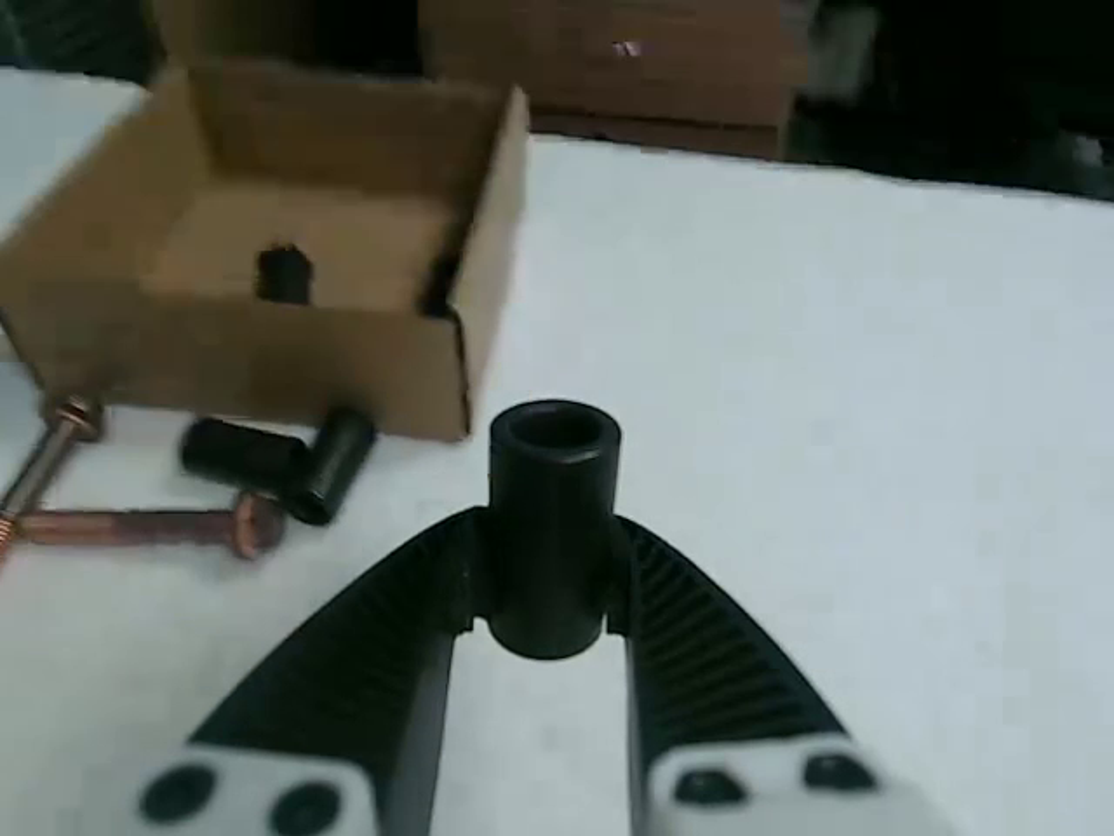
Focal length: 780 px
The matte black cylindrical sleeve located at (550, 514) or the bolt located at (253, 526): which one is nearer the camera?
the matte black cylindrical sleeve
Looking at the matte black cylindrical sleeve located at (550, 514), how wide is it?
roughly 0.019 m
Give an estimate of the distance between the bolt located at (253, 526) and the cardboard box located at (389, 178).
roughly 0.200 m
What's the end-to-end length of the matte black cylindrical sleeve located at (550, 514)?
roughly 0.041 m
